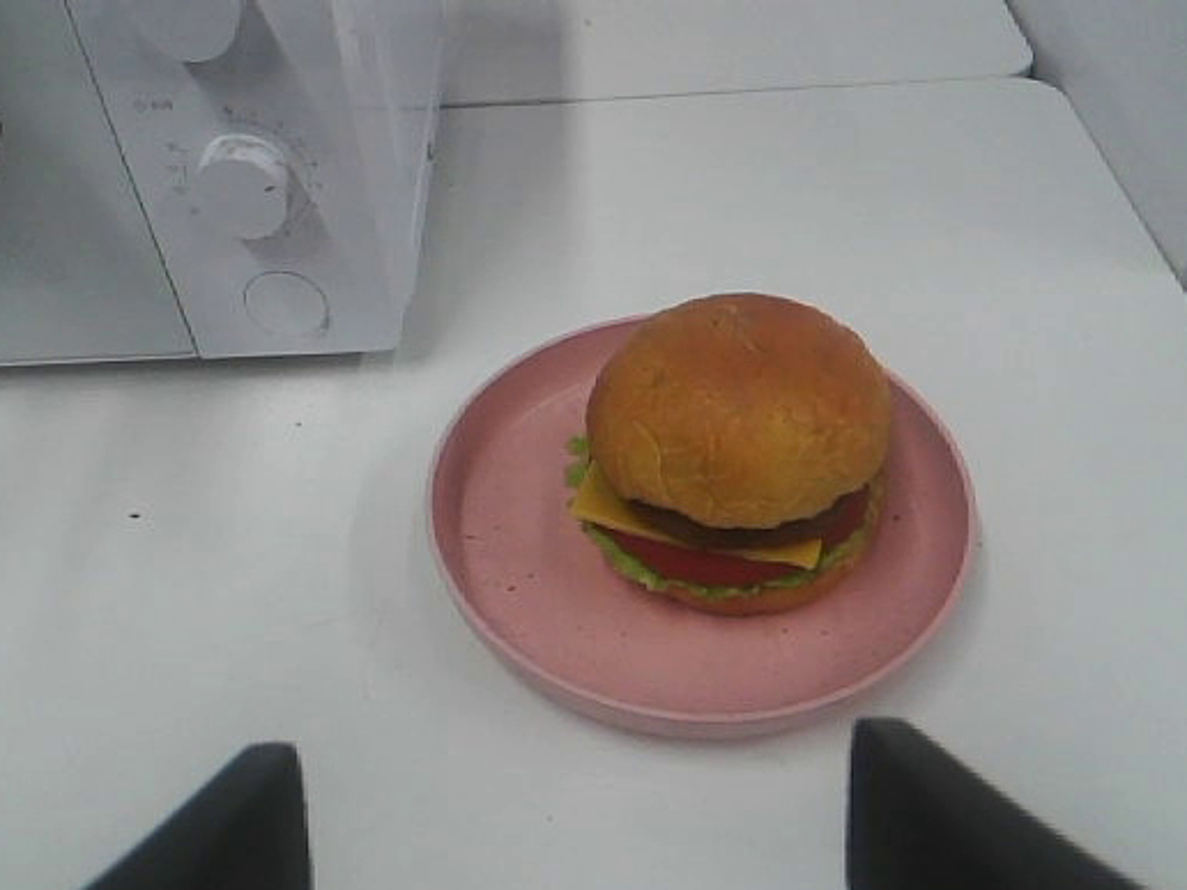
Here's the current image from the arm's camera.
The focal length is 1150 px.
[request] If the round white button at <286, 300> and the burger at <730, 470> got mixed up and traded places, where would the burger at <730, 470> sit relative to the round white button at <286, 300> afterward, right or left?
[reply] left
[request] If the picture were reflected across its vertical centre line, is the burger at <730, 470> then to the right or left of the round white button at <286, 300>?
[reply] left
[request] If the microwave at <65, 182> must end up exactly halfway across the photo, which way does it travel, right or left?
[reply] right
[request] Would the test x < width / 2 evaluate to true for the microwave at <65, 182>?
[reply] yes
